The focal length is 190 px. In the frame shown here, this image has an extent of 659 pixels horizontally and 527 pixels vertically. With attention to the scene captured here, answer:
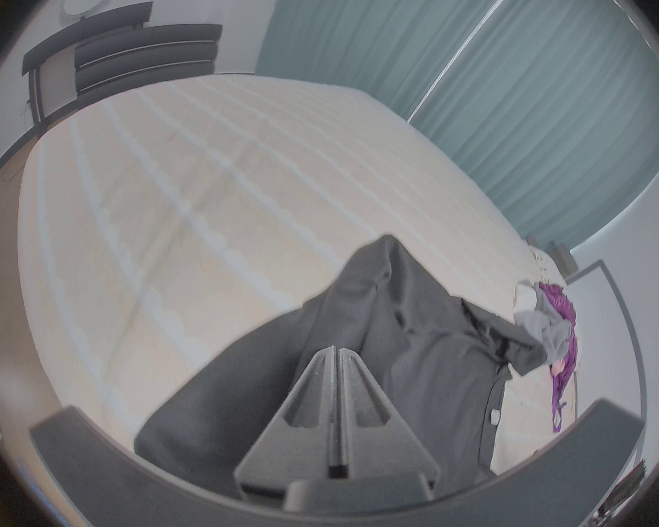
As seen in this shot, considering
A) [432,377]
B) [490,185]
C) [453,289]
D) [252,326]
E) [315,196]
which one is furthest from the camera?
[490,185]

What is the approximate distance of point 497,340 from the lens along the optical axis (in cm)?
23.0

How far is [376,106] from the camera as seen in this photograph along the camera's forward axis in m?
0.782

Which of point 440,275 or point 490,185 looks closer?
point 440,275

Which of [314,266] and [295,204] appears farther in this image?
[295,204]

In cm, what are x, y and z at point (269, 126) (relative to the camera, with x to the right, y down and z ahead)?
(-11.2, -24.8, 29.2)

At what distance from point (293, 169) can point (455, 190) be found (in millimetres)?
593

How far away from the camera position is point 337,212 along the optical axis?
249 millimetres

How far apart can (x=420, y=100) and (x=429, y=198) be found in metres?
1.175

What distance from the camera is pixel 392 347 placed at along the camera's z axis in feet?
0.524

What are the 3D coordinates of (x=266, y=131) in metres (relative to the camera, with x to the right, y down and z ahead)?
(-0.111, -0.224, 0.278)

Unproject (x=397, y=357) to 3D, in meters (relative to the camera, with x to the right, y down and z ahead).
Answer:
(0.065, 0.091, 0.168)

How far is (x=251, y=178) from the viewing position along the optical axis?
217mm

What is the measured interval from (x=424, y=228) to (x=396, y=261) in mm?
181

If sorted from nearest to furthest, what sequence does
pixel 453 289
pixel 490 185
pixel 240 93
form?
pixel 453 289
pixel 240 93
pixel 490 185

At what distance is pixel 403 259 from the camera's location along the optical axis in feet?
0.627

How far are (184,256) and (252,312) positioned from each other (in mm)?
79

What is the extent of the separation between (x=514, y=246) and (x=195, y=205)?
110.5cm

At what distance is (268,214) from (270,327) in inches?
4.77

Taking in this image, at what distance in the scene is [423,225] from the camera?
0.331 m

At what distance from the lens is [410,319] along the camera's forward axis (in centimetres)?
17.4

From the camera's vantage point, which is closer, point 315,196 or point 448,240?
point 315,196

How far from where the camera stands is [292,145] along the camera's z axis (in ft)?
0.935
